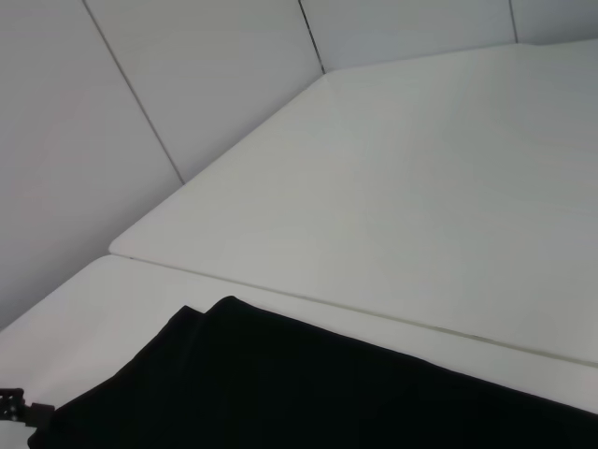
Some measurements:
1. Depth comparison between the surface at 298,424 and the surface at 255,77: which is farther?
The surface at 255,77.
2. Find the depth of the surface at 456,201.
23 inches.
3. In this image, is the surface at 82,142 over 20 inches away from the camera? Yes or no?
Yes.
